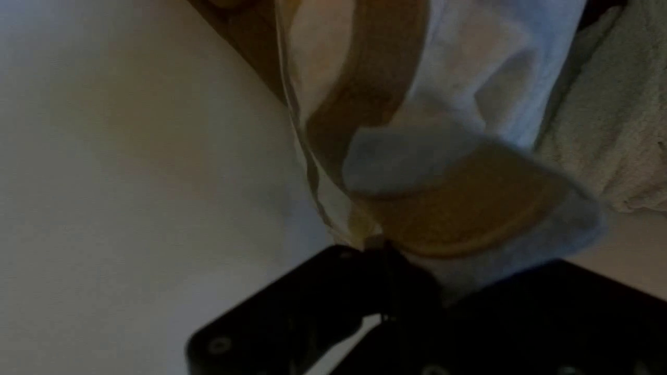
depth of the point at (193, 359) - 8 cm.
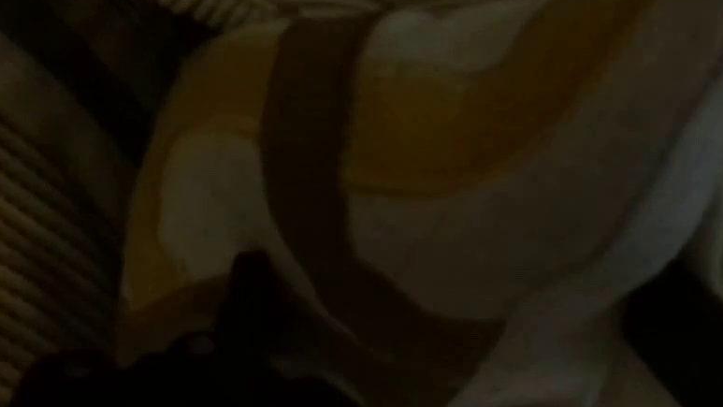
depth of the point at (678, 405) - 15 cm.
